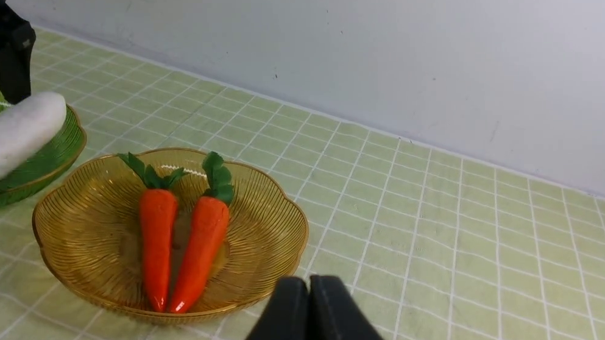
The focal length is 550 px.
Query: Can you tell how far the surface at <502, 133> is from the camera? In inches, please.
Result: 32.6 in or so.
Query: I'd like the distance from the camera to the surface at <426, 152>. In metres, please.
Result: The surface at <426, 152> sits about 0.844 m away.
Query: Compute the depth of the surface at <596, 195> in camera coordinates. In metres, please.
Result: 0.834 m or so.
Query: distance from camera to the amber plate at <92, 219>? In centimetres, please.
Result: 54.5 cm, roughly.
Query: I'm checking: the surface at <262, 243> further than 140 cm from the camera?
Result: no
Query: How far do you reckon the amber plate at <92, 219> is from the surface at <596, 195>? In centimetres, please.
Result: Estimated: 70.7 cm.
